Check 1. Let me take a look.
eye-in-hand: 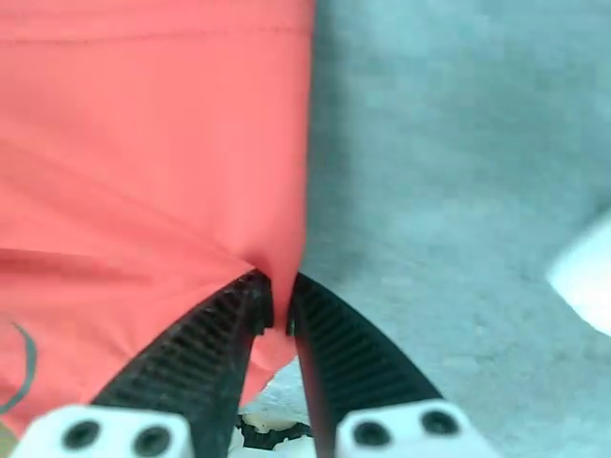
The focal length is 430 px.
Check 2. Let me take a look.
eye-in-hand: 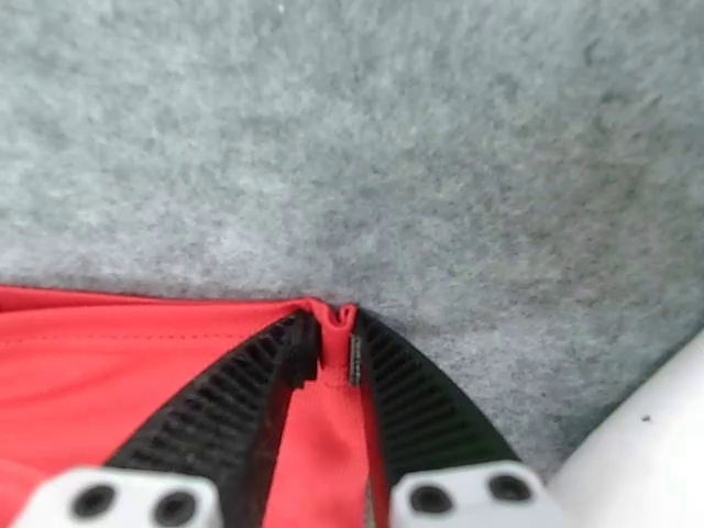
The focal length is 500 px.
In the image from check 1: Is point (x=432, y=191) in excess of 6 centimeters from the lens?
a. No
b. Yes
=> b
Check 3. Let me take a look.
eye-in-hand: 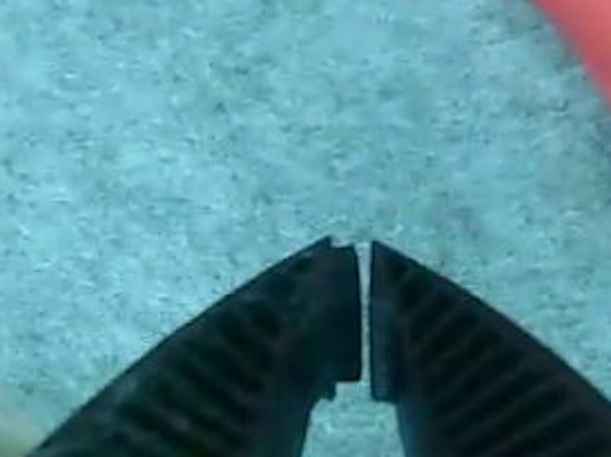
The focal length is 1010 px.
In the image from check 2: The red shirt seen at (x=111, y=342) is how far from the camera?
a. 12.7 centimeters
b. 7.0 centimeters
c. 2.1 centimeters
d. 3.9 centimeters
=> a
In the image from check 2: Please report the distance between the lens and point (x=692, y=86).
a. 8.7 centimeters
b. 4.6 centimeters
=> a
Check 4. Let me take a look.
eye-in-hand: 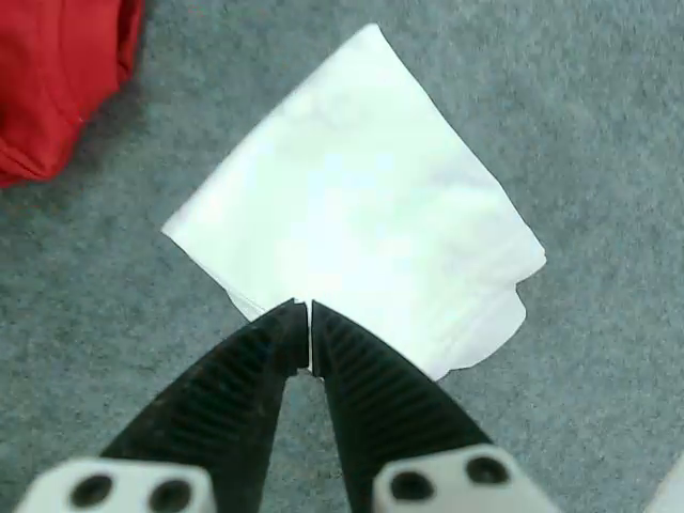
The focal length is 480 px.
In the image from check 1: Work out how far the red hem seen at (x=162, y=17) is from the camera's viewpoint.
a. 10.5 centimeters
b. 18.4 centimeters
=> a
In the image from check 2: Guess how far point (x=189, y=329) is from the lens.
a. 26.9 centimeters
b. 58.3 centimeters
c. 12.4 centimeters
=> c
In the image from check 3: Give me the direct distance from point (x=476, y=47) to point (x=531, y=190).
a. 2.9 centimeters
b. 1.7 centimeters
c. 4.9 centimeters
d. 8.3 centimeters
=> a
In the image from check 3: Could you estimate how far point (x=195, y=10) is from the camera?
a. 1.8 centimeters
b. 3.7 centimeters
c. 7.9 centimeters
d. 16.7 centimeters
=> d
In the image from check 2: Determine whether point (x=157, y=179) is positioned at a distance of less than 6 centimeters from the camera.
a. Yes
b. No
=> b
